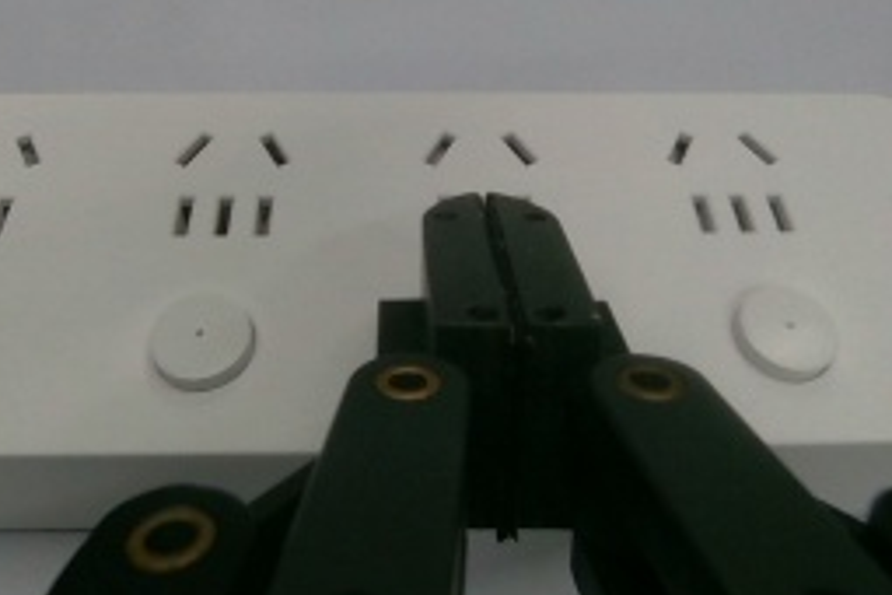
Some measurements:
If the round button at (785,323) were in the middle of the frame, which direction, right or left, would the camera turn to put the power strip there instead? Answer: Left.
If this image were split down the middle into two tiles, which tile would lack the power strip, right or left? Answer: Right.
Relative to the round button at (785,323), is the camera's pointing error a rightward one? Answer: No.
